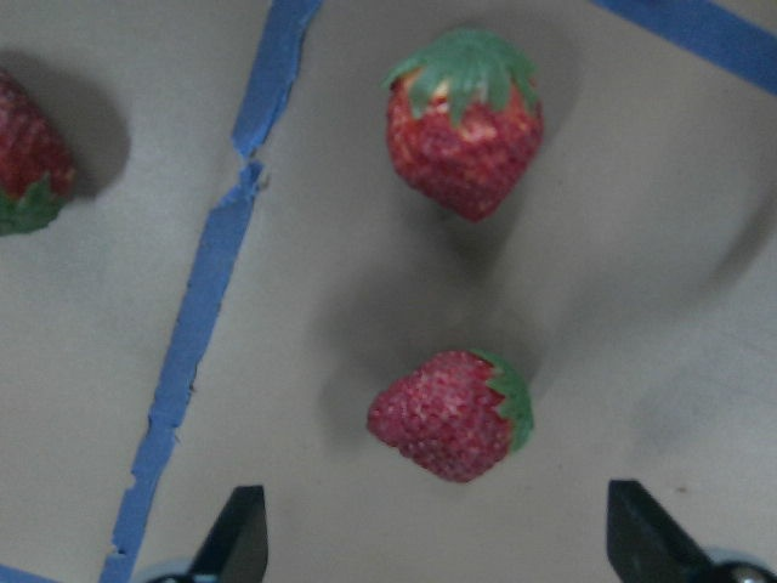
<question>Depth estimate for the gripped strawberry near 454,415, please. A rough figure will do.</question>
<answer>approximately 5 in</answer>
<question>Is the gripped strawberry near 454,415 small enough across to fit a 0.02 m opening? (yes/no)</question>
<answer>no</answer>
